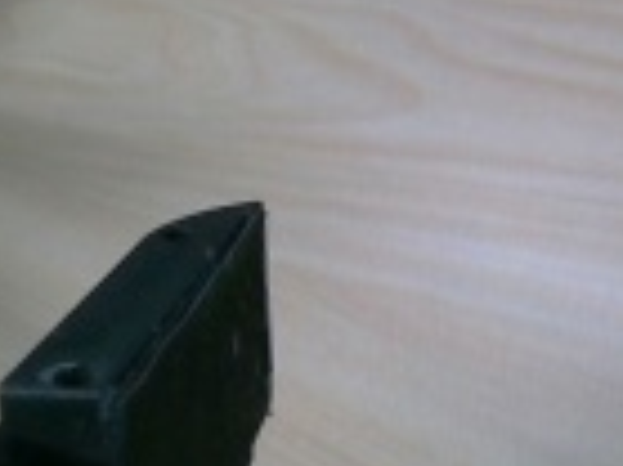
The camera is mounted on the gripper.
[request] depth check: point <293, 91> vs point <159, 69>, which is farther
[reply] point <159, 69>
[request] Which of these two is further from the camera: point <616, 436>, point <20, 176>?
[reply] point <20, 176>
[request] How far away does point <356, 248> sit from the point where this was shot? In centimetres, please.
[reply] approx. 22.1 centimetres
[request] Identify the one closer to the camera: point <109, 51> or point <602, 423>.
[reply] point <602, 423>
[request] Checking: how far is point <602, 423> from point <356, 248>? In centimetres, please.
[reply] approx. 7.6 centimetres
